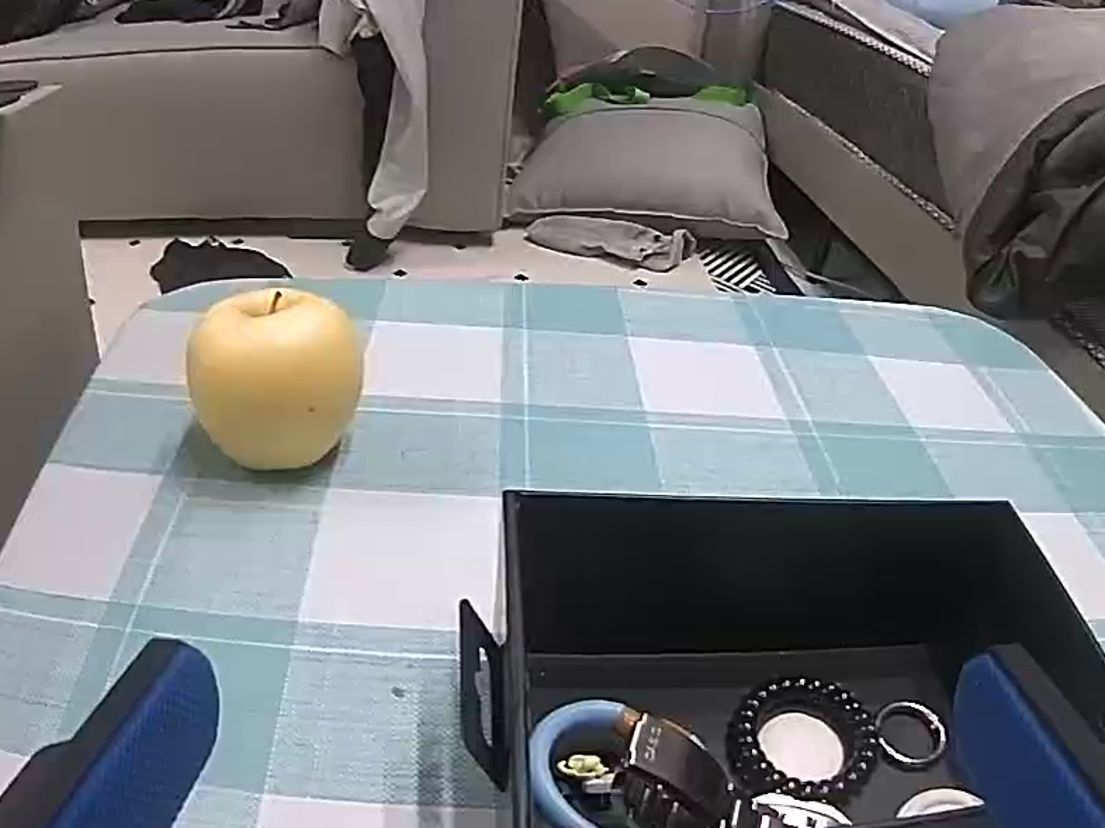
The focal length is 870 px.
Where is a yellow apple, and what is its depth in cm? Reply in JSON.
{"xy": [273, 359], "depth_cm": 31.6}
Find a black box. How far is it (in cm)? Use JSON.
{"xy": [664, 606], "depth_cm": 28.1}
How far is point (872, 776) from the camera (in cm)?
25.5
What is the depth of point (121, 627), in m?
0.270
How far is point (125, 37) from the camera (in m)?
1.192
